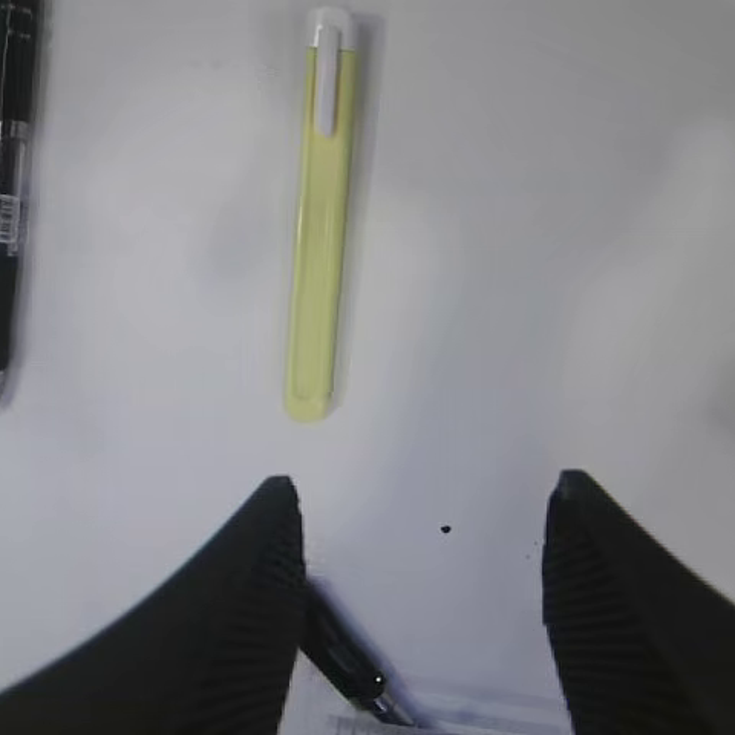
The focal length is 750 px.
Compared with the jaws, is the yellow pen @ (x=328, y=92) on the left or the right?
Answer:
Left
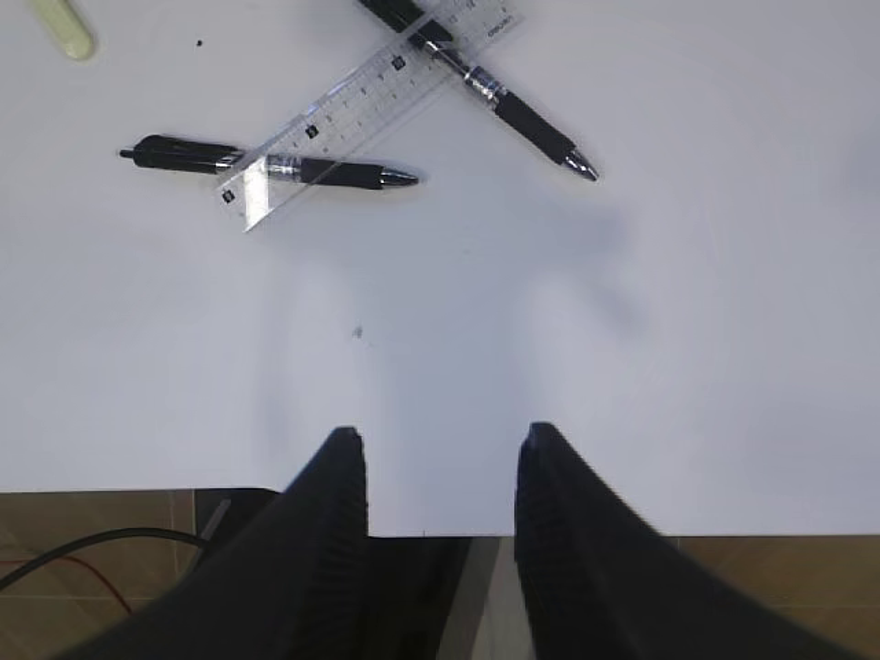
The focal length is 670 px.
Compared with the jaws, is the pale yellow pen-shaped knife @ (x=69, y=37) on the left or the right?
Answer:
Left
